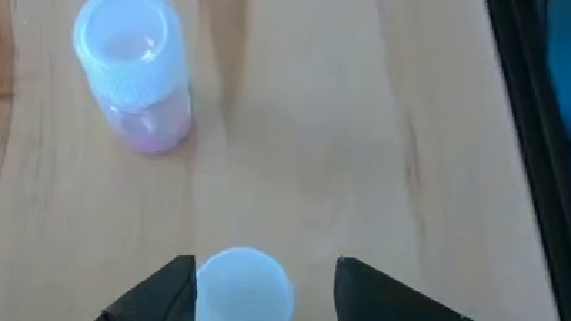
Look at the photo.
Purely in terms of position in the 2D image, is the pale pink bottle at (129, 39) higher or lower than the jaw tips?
higher
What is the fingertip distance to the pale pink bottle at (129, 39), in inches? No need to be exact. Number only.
3
